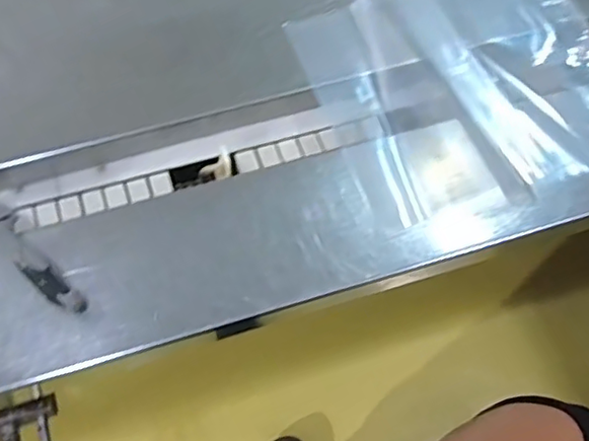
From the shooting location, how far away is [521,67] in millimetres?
732

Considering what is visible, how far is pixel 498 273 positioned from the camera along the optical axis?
5.036 ft

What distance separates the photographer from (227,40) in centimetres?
126.4

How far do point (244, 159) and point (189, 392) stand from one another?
93.1 centimetres

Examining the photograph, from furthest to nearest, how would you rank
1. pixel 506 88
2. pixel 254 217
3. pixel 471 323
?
pixel 471 323
pixel 506 88
pixel 254 217

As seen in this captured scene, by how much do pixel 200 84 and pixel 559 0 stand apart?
708 millimetres

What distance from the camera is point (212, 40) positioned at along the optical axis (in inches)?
49.44

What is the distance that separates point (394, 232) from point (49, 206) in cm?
37.9

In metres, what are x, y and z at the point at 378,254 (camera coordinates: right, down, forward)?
(0.085, 0.037, 0.621)

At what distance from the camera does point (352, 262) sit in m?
0.615

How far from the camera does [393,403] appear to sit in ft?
4.732

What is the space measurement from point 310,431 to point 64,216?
89.2 centimetres

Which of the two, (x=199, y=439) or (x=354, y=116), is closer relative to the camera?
(x=354, y=116)

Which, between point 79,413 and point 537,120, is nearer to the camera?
point 537,120

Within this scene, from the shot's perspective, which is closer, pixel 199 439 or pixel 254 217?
pixel 254 217

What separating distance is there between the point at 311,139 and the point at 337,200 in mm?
112

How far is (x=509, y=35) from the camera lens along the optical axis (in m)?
0.764

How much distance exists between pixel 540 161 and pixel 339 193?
21.6 centimetres

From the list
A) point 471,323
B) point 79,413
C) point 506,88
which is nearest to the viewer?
point 506,88

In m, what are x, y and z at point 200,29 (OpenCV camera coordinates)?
(-0.188, -0.373, 1.245)

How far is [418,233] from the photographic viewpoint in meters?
0.642

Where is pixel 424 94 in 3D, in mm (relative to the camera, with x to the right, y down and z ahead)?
(147, -140, 715)

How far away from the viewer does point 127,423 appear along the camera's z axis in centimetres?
142.0
